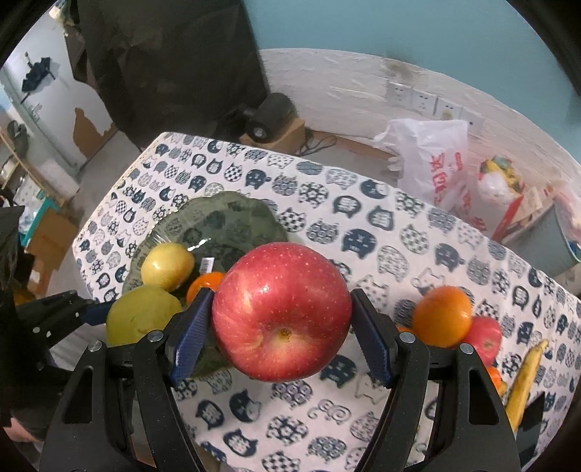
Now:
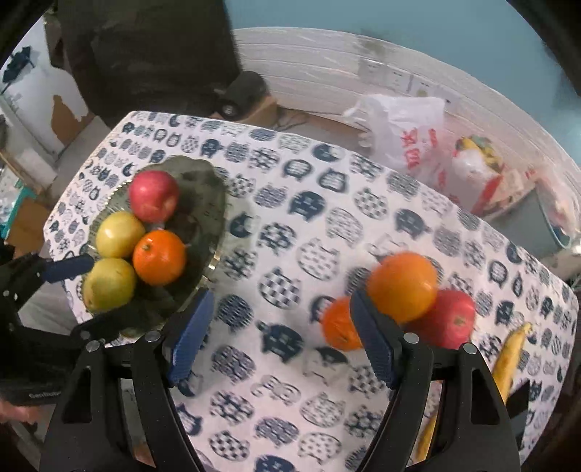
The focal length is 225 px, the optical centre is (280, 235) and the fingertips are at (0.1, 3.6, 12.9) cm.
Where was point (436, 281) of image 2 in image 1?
[469, 309]
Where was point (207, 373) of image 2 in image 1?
[266, 400]
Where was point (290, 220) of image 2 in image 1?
[344, 257]
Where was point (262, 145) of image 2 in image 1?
[310, 180]
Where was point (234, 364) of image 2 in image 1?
[294, 391]
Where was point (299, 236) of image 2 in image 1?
[353, 272]
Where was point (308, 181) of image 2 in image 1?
[358, 218]
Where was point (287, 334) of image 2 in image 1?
[343, 362]
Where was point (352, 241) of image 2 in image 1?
[399, 276]
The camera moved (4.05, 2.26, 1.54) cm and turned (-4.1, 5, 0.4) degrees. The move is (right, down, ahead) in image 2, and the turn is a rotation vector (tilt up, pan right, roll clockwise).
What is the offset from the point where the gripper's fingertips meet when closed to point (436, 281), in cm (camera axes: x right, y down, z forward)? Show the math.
Match in image 1: (469, 309)
Lens distortion: too large to triangulate
Depth ≈ 15.5 cm
Right of the camera ≈ 13.3 cm
Down from the camera ≈ 4.0 cm
Offset = (right, down, depth) − fingertips = (13.3, 4.0, 15.5) − (0.1, 3.6, 12.9) = (13.2, 0.4, 2.6) cm
If I closed now, would that point be between the fingertips? no
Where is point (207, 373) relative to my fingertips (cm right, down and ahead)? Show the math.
Match in image 1: (266, 400)
Lens distortion: too large to triangulate
Depth ≈ 17.8 cm
Right of the camera ≈ -7.1 cm
Down from the camera ≈ 13.3 cm
Offset = (right, down, depth) − fingertips = (-7.1, 13.3, 17.8) − (0.1, 3.6, 12.9) = (-7.2, 9.7, 4.9) cm
If I closed now, would that point be between the fingertips? no
